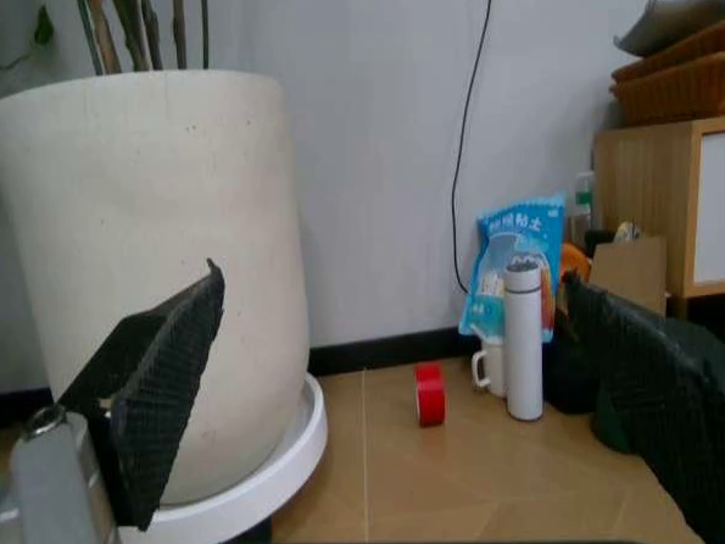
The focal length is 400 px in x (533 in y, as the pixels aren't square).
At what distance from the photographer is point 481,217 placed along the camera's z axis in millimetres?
951

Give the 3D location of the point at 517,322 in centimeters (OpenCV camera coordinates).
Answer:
(28.5, 7.0, 73.0)

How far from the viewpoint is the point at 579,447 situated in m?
0.68

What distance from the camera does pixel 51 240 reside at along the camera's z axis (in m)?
0.45

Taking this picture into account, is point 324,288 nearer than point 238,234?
No

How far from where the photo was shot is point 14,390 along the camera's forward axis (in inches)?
41.10

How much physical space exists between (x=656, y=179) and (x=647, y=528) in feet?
1.52

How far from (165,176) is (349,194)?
0.57 m

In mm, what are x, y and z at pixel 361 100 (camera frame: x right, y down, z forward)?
(-2, -305, 944)

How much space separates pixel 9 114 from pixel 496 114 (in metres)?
0.90

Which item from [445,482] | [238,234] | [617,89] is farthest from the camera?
[617,89]

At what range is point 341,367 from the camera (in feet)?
3.36

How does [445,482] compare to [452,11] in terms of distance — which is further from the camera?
[452,11]

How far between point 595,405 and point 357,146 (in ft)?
2.11

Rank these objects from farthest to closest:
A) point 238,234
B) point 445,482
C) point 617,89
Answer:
point 617,89, point 445,482, point 238,234

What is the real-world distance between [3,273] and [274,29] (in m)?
0.86

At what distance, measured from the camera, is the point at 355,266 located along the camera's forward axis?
1.00 metres

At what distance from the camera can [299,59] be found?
3.053 ft

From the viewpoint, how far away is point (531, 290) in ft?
2.34

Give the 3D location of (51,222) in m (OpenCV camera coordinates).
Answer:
(-0.357, -0.043, 0.440)

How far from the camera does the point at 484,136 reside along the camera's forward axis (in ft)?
3.13

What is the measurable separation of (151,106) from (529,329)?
2.134 feet

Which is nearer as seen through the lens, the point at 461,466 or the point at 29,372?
the point at 461,466
